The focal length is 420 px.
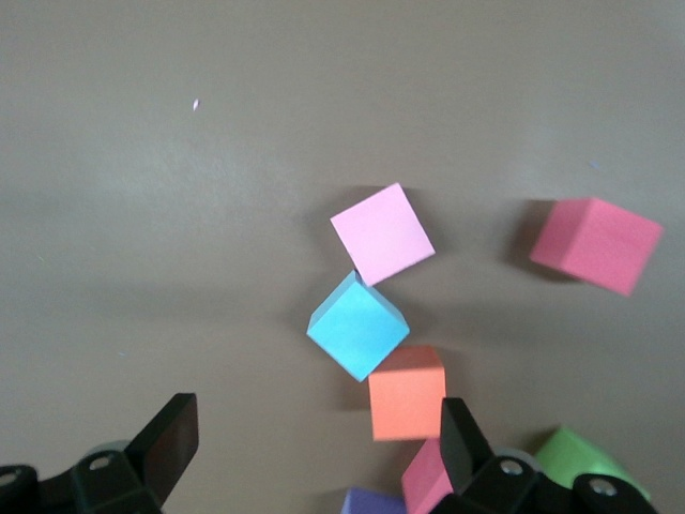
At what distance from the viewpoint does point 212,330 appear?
39.4cm

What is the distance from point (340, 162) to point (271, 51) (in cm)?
11.2

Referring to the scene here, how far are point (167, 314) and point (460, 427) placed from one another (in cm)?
33.5

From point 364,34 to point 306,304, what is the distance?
0.245 meters

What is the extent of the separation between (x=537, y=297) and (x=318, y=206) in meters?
0.222

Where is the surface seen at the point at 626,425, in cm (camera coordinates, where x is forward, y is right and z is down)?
(40.6, 27.7, 16.2)

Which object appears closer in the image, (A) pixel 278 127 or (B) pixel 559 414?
(A) pixel 278 127

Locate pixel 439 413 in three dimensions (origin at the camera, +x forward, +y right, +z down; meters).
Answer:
(0.343, 0.077, 0.126)

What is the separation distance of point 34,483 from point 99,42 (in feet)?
1.259

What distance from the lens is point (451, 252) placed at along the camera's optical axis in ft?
1.257

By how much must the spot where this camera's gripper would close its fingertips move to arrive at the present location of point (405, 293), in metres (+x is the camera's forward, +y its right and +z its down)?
(0.225, 0.066, -0.032)

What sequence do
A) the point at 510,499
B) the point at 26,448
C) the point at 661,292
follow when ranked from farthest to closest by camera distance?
the point at 26,448, the point at 661,292, the point at 510,499

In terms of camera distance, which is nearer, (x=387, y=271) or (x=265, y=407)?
(x=387, y=271)

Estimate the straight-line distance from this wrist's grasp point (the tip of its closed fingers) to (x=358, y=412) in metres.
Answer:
0.257

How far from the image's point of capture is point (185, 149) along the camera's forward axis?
371 millimetres

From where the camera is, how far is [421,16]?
1.163 ft

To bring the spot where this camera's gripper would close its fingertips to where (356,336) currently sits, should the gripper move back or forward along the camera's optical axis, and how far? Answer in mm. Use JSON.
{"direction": "forward", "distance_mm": 169}

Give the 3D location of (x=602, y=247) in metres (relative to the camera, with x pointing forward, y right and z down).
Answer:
(0.323, 0.201, -0.011)

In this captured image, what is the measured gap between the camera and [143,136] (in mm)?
369

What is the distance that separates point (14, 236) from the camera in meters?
0.382

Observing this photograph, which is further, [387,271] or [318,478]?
[318,478]

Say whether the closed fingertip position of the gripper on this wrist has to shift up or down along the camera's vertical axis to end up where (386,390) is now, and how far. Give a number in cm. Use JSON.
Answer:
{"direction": "down", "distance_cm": 4.3}

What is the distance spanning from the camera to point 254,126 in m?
0.368

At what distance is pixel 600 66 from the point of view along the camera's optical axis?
35.9 centimetres

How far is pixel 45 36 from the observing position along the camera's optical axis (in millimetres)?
358

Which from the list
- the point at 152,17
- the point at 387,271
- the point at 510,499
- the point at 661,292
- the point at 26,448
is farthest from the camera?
the point at 26,448

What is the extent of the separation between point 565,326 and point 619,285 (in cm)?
7.8
